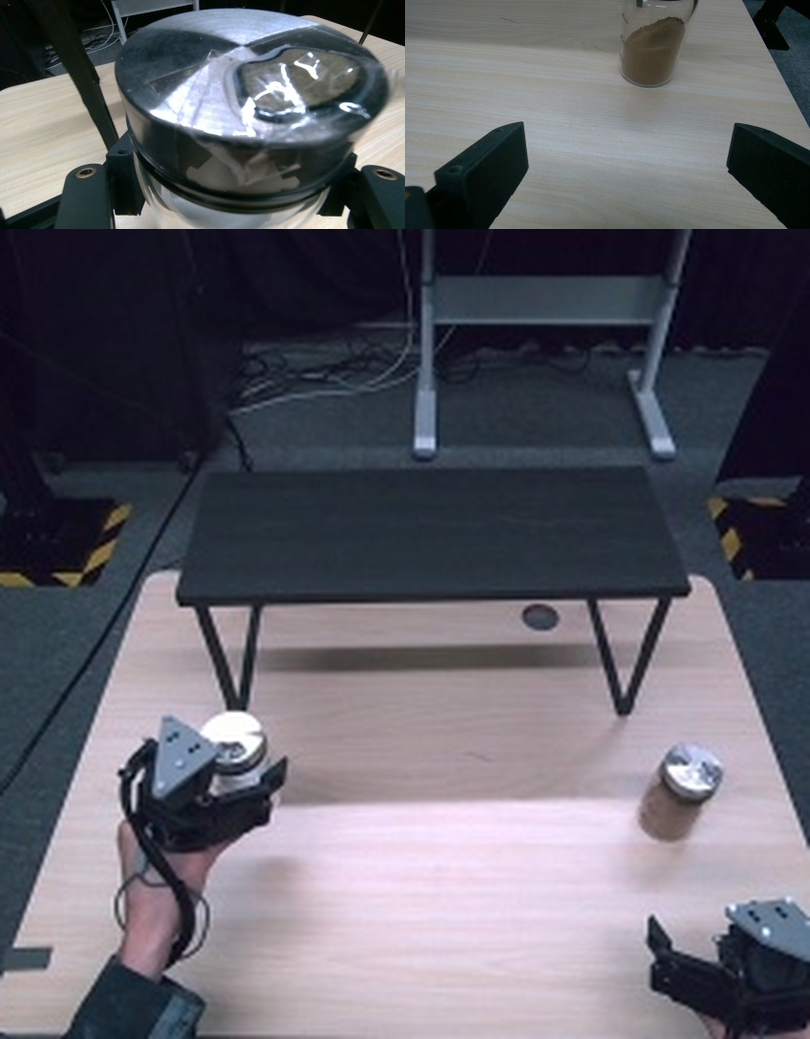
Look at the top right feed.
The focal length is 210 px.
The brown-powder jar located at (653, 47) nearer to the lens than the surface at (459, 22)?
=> Yes.
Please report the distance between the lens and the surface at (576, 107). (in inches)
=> That's 7.7 inches.
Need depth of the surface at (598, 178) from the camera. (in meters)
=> Depth: 0.153 meters.
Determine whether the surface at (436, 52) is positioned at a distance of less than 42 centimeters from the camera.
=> Yes.
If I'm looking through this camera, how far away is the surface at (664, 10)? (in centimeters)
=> Maybe 15.7 centimeters.
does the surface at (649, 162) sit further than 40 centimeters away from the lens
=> No.
